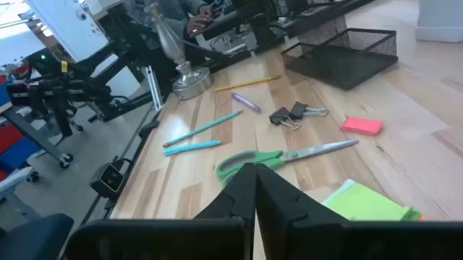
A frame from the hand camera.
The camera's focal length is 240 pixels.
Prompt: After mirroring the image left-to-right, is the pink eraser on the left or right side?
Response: left

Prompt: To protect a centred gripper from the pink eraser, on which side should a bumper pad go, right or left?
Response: right

